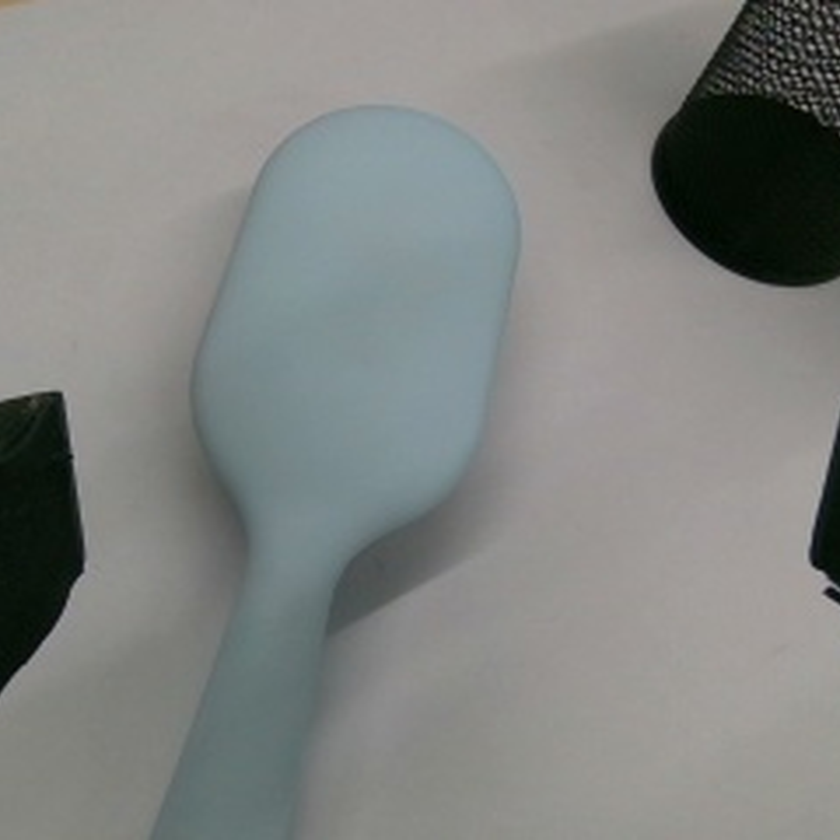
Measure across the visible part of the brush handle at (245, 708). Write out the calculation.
Physical span: about 2.2 cm
Opposite edges: (206, 695), (305, 730)
Span in pixels = sqrt((305 - 206)^2 + (730 - 695)^2) = 105 px
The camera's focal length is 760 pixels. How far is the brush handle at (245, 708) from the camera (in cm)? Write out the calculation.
Depth = focal length * physical span / span in pixels = 760 * 2.2 / 105 = 15.9 cm
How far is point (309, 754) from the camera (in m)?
0.18
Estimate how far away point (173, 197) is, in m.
0.24
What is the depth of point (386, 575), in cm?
20.0
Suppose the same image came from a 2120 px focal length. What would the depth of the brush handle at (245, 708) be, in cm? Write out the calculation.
Depth = focal length * physical span / span in pixels = 2120 * 2.2 / 105 = 44.4 cm
